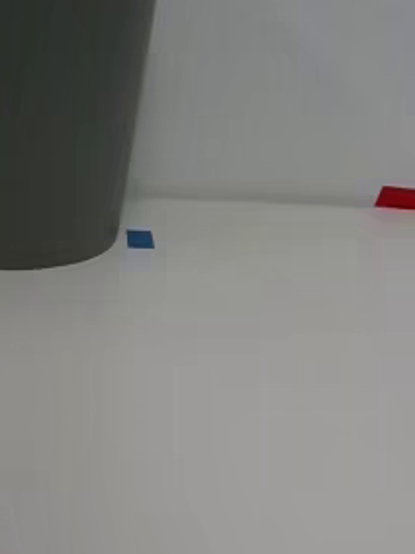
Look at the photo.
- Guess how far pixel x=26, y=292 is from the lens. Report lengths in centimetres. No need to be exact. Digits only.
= 46
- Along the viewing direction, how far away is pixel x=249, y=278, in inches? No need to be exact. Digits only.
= 20
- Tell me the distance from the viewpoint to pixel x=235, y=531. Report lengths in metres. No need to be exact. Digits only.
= 0.28
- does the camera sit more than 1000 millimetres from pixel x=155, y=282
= no
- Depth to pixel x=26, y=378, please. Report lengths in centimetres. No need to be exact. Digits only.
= 36
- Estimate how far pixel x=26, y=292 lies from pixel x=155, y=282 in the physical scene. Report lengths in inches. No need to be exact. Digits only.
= 3
